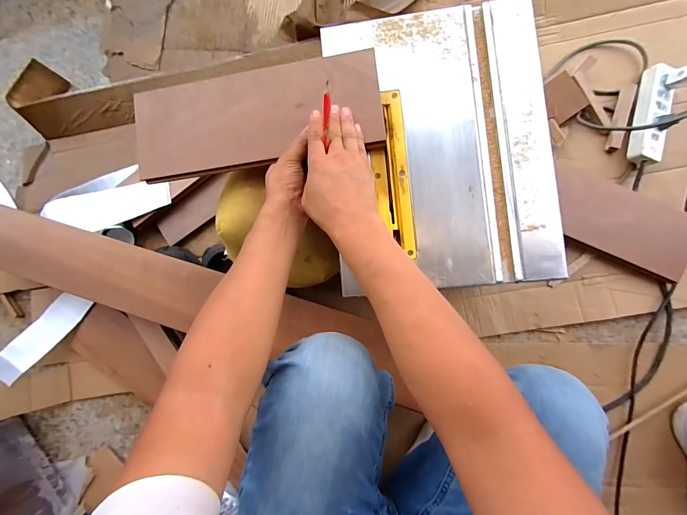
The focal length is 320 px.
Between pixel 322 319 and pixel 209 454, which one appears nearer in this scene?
pixel 209 454

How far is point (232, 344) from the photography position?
329mm

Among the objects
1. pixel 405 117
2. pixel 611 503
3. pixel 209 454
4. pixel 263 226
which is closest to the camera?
pixel 209 454

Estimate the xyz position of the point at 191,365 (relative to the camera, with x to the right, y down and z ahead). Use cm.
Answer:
(-14.6, 10.4, 30.8)

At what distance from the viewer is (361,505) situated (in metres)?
0.388

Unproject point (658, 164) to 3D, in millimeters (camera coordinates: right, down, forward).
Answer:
(609, -179, 620)

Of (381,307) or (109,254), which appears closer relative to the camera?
(381,307)

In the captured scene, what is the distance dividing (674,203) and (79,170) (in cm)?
129.5

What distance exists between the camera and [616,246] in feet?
2.095

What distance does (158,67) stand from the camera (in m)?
0.773

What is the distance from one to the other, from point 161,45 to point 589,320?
1.128 m

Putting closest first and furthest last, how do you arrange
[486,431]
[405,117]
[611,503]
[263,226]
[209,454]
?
1. [486,431]
2. [209,454]
3. [263,226]
4. [405,117]
5. [611,503]

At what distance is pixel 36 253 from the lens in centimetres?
65.7

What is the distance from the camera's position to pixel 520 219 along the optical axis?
42.2cm

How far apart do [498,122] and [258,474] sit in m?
0.534

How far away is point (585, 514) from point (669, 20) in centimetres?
96.1

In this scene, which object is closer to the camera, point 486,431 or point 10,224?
point 486,431

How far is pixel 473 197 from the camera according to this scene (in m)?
0.429

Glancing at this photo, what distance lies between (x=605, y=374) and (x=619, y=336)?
0.263 feet

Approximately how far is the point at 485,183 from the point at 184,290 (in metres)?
0.575

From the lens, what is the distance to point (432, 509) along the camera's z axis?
0.387m

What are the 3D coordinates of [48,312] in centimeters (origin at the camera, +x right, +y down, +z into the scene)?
(-66.0, 12.4, 71.7)

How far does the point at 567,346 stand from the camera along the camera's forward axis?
2.123 ft
